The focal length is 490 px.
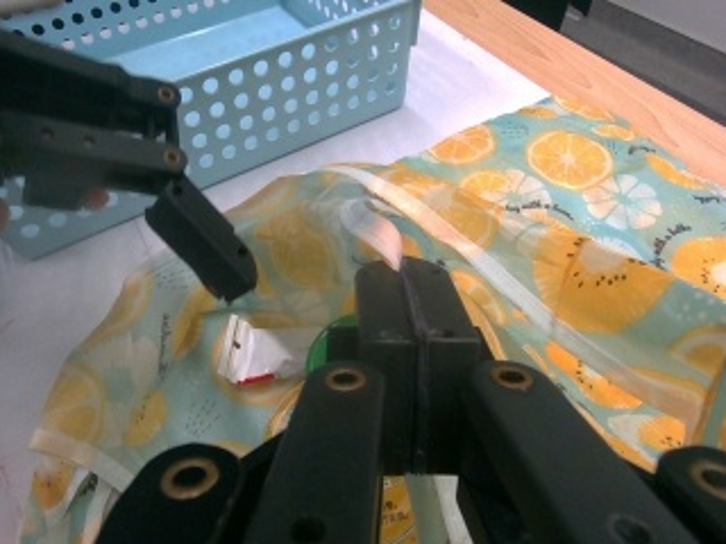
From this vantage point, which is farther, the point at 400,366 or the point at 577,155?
the point at 577,155

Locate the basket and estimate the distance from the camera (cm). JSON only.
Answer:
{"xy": [246, 78], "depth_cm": 26.8}

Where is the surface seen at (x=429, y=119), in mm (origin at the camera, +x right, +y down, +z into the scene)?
(48, -109, 351)

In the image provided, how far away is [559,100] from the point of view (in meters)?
0.353

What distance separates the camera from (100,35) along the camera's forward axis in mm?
394

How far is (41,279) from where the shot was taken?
0.274 meters

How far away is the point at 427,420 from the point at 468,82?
34.8 cm

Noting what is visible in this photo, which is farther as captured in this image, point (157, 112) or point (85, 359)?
point (85, 359)

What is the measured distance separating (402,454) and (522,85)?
0.358 meters

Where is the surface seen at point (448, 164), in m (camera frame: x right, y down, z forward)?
(0.054, -0.068, 0.312)

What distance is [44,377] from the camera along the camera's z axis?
0.782 feet

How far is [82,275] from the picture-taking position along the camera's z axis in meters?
0.275

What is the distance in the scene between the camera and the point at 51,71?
0.139m

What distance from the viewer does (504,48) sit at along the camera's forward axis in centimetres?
43.9

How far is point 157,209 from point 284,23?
1.130 ft

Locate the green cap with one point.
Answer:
(332, 332)

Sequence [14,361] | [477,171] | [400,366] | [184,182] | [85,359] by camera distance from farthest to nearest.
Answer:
[477,171] → [14,361] → [85,359] → [184,182] → [400,366]

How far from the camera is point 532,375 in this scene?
74mm

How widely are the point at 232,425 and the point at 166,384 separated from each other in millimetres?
40

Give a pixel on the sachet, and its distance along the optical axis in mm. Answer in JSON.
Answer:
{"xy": [246, 345], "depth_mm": 232}
